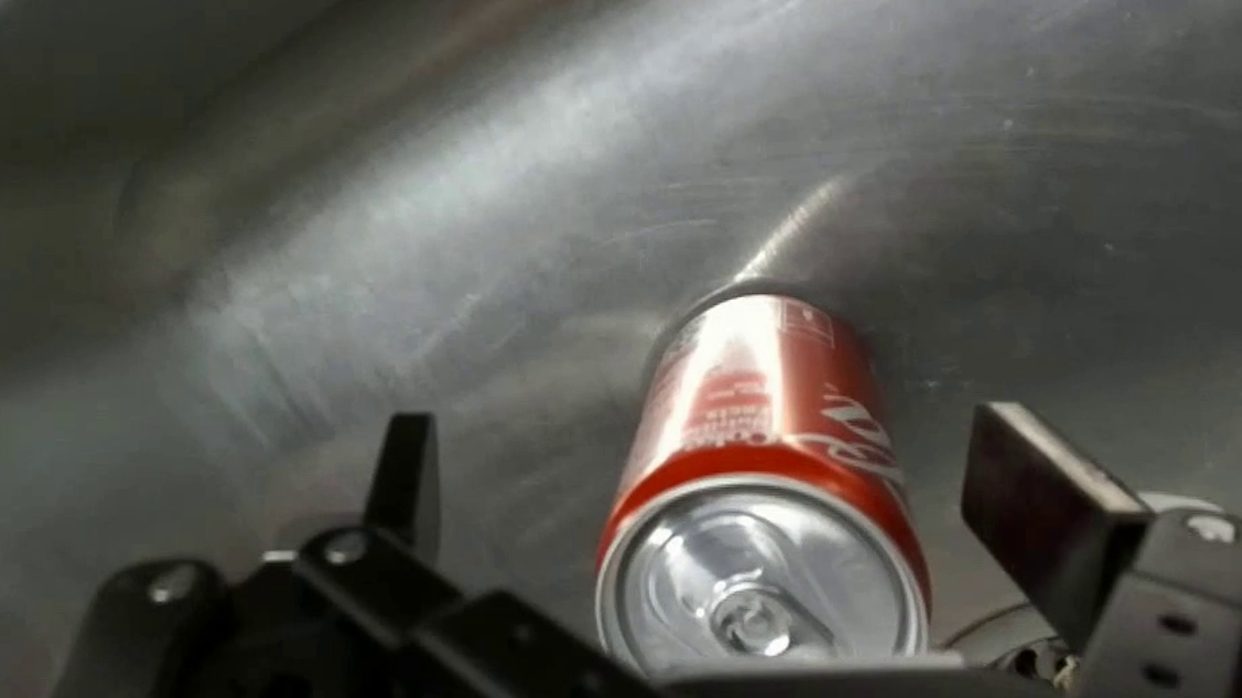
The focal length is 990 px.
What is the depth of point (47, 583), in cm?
22.0
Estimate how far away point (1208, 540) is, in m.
0.107
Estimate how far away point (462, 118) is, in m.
0.257
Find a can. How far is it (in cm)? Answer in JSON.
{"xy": [762, 565], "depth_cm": 16.3}
